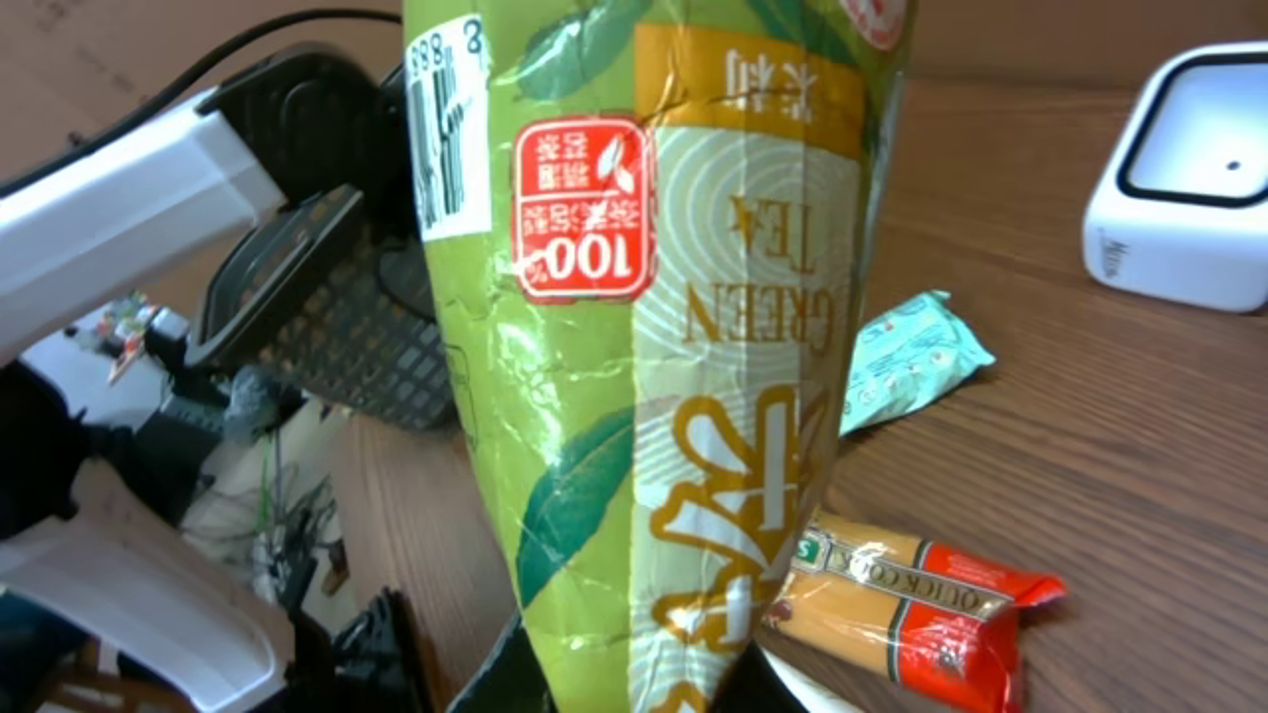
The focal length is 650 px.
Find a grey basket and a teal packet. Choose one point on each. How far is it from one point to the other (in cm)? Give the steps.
Grey basket: at (319, 309), depth ≈ 62.6 cm
Teal packet: at (918, 347), depth ≈ 43.8 cm
Gap across the image ≈ 50.1 cm
Depth gap = 62.6 - 43.8 = 18.8 cm
Total distance = √(gap across the image² + depth gap²) = √(50.1² + 18.8²) = 53.5 cm
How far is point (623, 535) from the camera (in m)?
0.067
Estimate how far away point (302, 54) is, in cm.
28.4
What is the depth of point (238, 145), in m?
0.287
